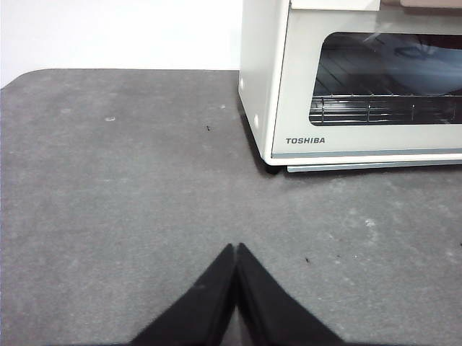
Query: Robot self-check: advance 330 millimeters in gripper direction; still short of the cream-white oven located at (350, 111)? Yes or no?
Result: no
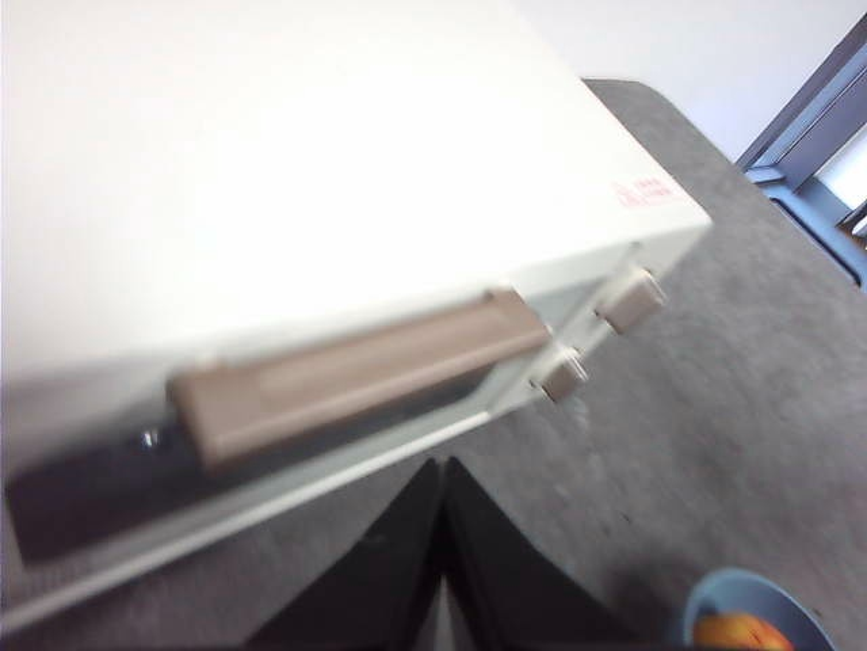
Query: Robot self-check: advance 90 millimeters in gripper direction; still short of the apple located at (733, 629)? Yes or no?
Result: yes
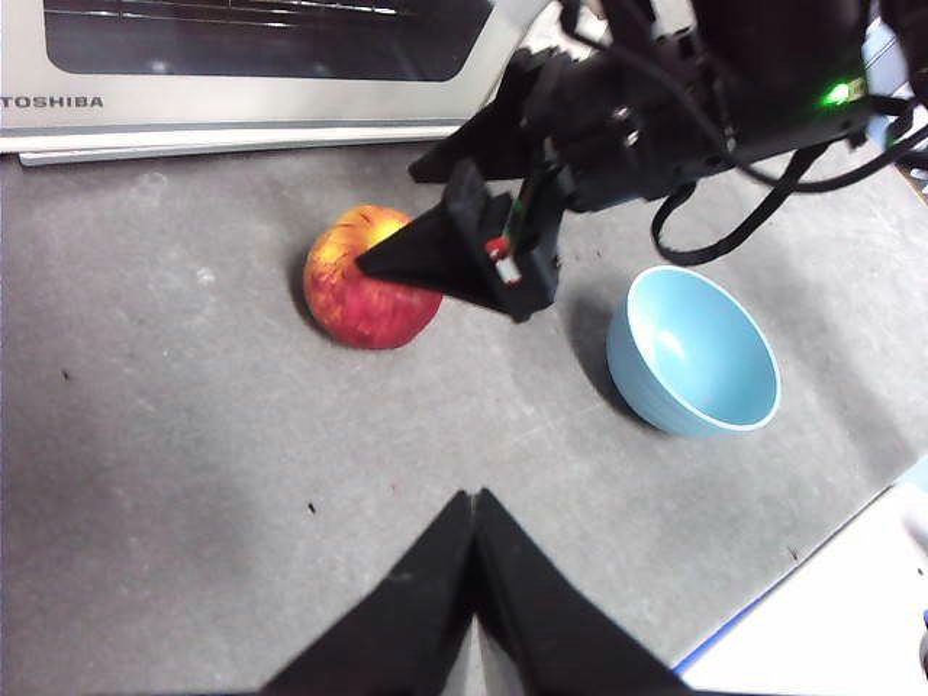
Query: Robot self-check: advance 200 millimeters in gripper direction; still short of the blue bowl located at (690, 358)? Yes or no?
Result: yes
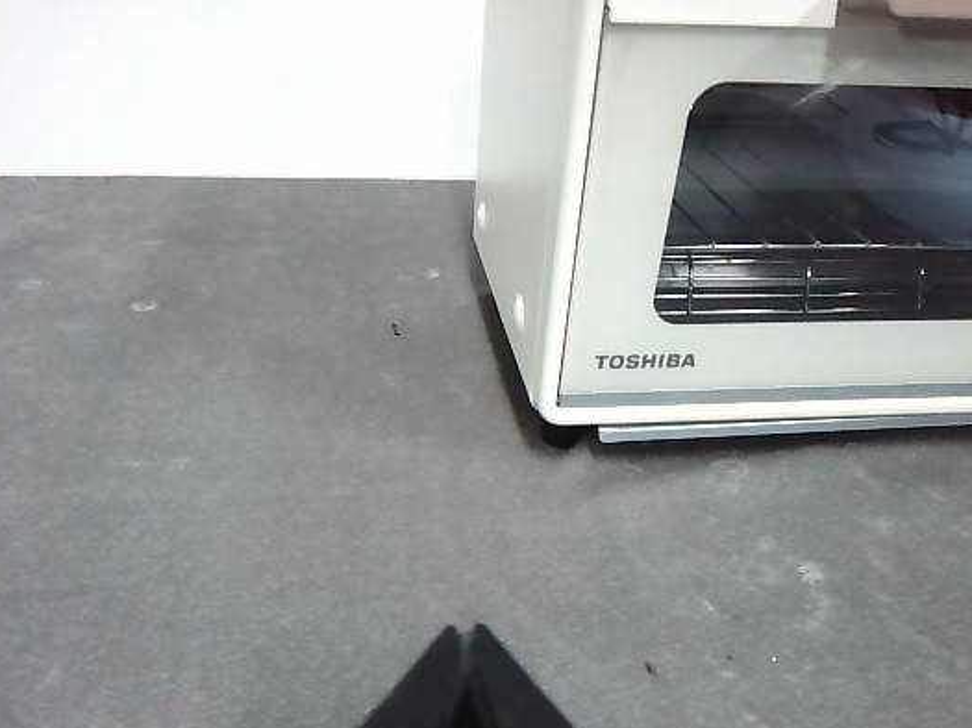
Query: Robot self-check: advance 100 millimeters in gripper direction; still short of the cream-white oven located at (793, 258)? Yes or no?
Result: yes
